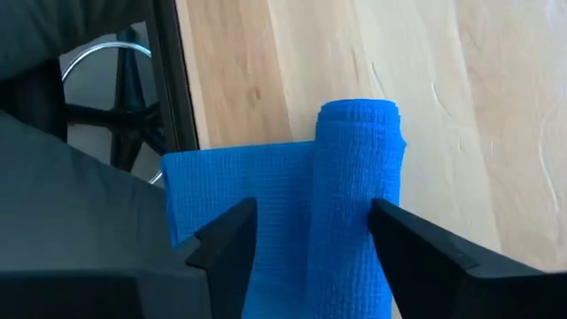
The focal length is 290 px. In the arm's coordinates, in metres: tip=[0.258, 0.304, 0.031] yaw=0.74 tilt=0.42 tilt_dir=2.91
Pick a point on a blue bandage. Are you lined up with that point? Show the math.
Blue bandage: pixel (332, 230)
Where the gripper would land: (321, 203)
Offset right in the picture: about 0.005 m
Offset up in the picture: about -0.012 m
Picture right, in the arm's axes = (cos(yaw), sin(yaw)) = (cos(0.74), sin(0.74)) = (0.738, 0.674)
Picture up, in the arm's axes = (-sin(yaw), cos(yaw)) = (-0.674, 0.738)
Move = offset right * picture right + offset up * picture up = 0.005 * (0.738, 0.674) + (-0.012) * (-0.674, 0.738) = (0.012, -0.005) m
New position = tip + move = (0.258, 0.304) + (0.012, -0.005) = (0.270, 0.299) m
Length of the move = sqrt(0.012^2 + (-0.005)^2) = 0.013 m
Lined up (within 0.02 m)? 0.013 < 0.02, so yes
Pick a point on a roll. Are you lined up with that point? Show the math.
Roll: pixel (356, 186)
Where the gripper would land: (321, 203)
Offset right in the picture: about 0.015 m
Offset up in the picture: about 0.007 m
Picture right, in the arm's axes = (cos(yaw), sin(yaw)) = (cos(0.74), sin(0.74)) = (0.738, 0.674)
Picture up, in the arm's axes = (-sin(yaw), cos(yaw)) = (-0.674, 0.738)
Move = offset right * picture right + offset up * picture up = 0.015 * (0.738, 0.674) + 0.007 * (-0.674, 0.738) = (0.006, 0.015) m
New position = tip + move = (0.258, 0.304) + (0.006, 0.015) = (0.264, 0.319) m
Length of the move = sqrt(0.006^2 + 0.015^2) = 0.016 m
Lined up (within 0.02 m)? 0.016 < 0.02, so yes
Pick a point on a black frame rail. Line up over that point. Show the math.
Black frame rail: pixel (174, 71)
Where the gripper would land: (321, 203)
Offset right in the picture: about -0.090 m
Offset up in the picture: about 0.069 m
Picture right, in the arm's axes = (cos(yaw), sin(yaw)) = (cos(0.74), sin(0.74)) = (0.738, 0.674)
Picture up, in the arm's axes = (-sin(yaw), cos(yaw)) = (-0.674, 0.738)
Move = offset right * picture right + offset up * picture up = -0.090 * (0.738, 0.674) + 0.069 * (-0.674, 0.738) = (-0.113, -0.010) m
New position = tip + move = (0.258, 0.304) + (-0.113, -0.010) = (0.145, 0.294) m
Length of the move = sqrt((-0.113)^2 + (-0.010)^2) = 0.113 m
Lined up to begin with (within 0.02 m)? 0.113 >= 0.02, so no
